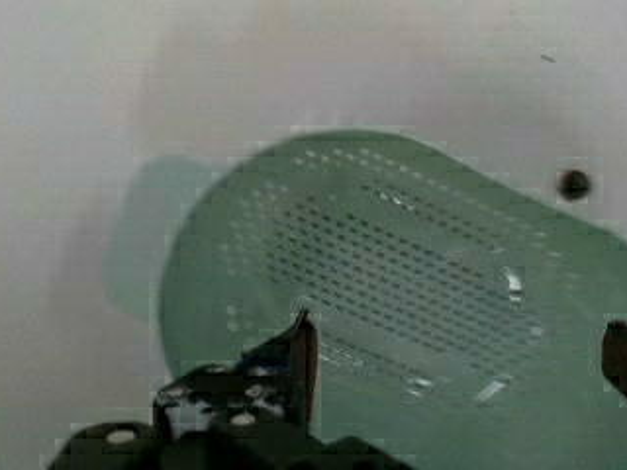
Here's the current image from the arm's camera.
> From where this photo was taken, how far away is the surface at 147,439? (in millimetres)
97mm.
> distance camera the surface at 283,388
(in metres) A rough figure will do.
0.12m.
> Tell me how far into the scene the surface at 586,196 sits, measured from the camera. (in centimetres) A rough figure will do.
32cm.
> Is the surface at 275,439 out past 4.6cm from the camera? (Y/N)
Y.
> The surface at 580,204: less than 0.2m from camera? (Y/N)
N.
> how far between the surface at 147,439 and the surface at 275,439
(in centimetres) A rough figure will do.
2cm.
